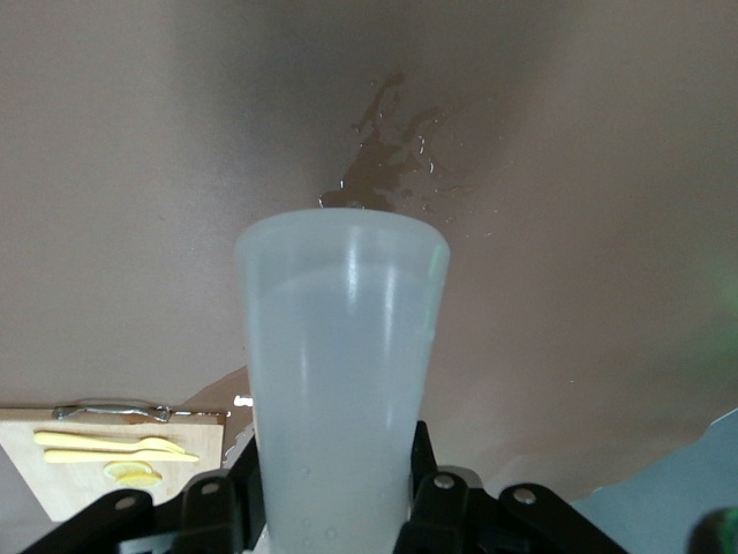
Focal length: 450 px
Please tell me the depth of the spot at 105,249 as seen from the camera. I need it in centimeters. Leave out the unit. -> 34.0
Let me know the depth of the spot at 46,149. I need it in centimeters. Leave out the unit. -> 27.7
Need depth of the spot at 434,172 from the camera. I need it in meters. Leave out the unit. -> 0.324
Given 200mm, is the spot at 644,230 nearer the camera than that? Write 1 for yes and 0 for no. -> 0
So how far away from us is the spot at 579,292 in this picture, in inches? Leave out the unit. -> 17.8
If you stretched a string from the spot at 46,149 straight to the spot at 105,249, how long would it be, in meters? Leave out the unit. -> 0.086
